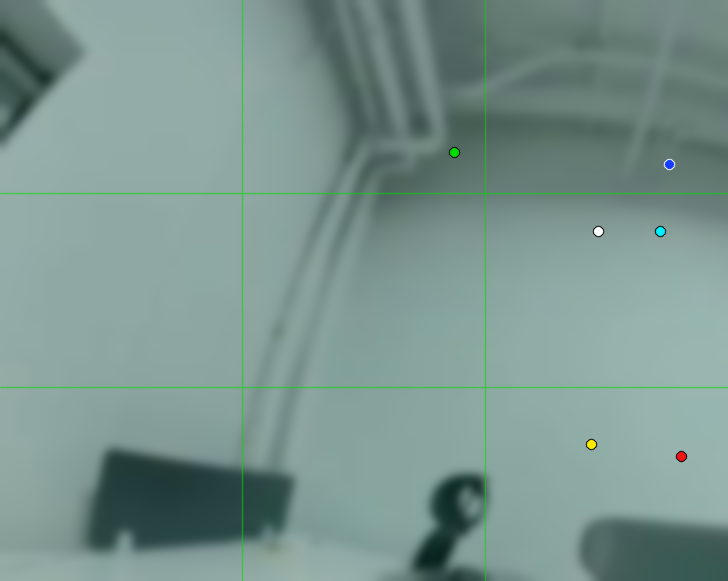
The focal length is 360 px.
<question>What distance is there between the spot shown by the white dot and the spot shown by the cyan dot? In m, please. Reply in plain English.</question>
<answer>approx 0.36m</answer>
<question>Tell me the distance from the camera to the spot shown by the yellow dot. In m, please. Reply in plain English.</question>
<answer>It's roughly 1.18m from the lens.</answer>
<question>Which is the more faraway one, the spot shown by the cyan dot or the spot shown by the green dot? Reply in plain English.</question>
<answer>It's the spot shown by the green dot.</answer>
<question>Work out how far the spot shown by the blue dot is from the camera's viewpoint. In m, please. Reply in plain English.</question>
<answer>It's roughly 1.80m from the lens.</answer>
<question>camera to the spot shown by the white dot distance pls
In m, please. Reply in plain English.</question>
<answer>Roughly 1.70m from the viewpoint.</answer>
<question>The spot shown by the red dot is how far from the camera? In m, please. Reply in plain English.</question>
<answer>It's 1.01m away.</answer>
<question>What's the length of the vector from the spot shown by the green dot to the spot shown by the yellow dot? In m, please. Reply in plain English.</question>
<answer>It comes to 1.95m.</answer>
